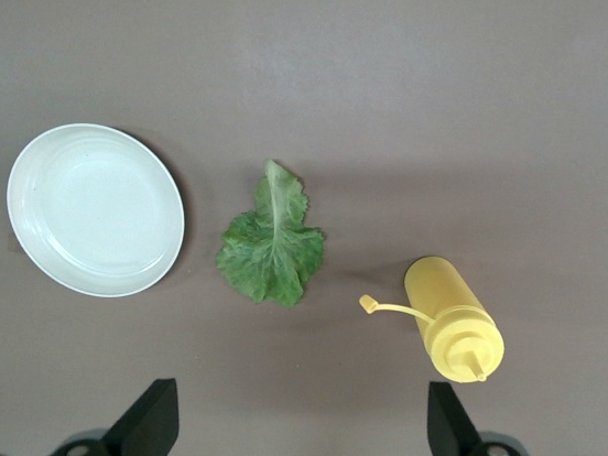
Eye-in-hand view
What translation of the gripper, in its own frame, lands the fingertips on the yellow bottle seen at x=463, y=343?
Right by 11.7 cm; down by 4.8 cm; forward by 17.9 cm

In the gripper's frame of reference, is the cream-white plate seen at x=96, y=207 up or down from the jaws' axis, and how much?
Up by 5.6 cm

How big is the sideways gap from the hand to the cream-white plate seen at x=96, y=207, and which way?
Left by 26.4 cm

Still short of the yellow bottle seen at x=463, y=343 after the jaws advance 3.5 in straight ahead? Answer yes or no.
Yes

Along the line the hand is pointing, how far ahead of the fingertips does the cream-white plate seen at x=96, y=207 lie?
Approx. 34.0 cm

